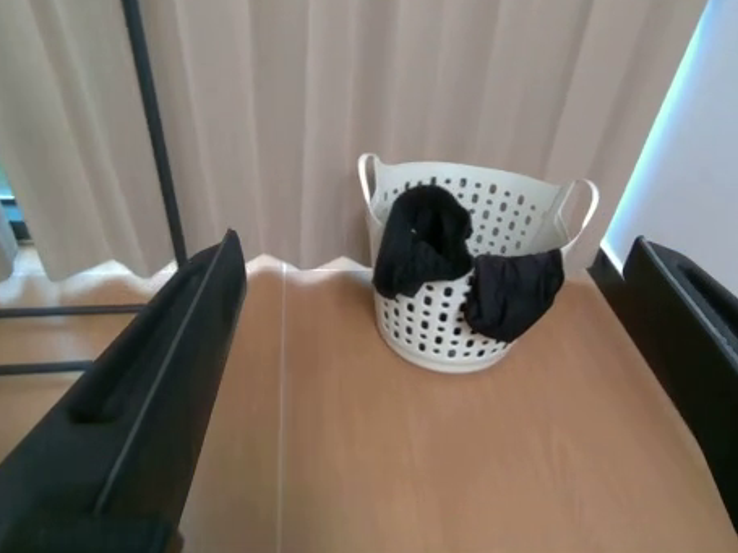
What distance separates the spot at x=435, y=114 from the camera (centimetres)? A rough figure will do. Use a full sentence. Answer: In camera coordinates, the spot at x=435, y=114 has a depth of 110 centimetres.
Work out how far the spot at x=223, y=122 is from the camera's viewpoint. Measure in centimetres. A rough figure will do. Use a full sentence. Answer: The estimated depth of the spot at x=223, y=122 from the camera is 107 centimetres.
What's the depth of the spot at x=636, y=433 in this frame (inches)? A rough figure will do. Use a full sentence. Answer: The spot at x=636, y=433 appears at a camera distance of 41 inches.
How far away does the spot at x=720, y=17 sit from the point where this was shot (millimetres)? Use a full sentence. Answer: The spot at x=720, y=17 has a depth from the camera of 967 millimetres.
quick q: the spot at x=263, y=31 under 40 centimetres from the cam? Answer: Nope
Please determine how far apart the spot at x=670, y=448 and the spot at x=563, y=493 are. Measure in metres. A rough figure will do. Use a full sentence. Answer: From the spot at x=670, y=448 to the spot at x=563, y=493 it is 0.27 metres.
